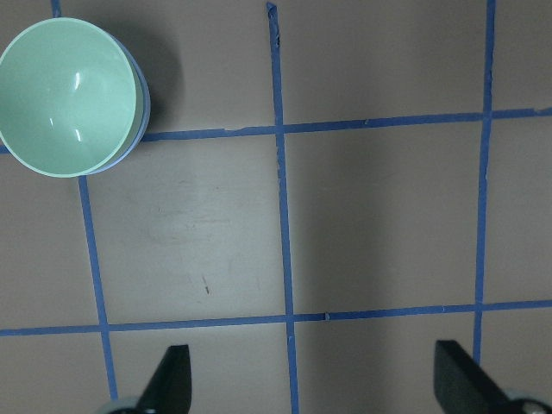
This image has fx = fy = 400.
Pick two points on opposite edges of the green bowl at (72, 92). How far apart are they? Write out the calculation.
Physical size ≈ 14.8 cm
Edges: (72, 18), (72, 176)
Size in the image = 176 - 18 = 158 px
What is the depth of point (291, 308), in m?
0.506
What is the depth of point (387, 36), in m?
0.443
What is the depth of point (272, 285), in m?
0.501
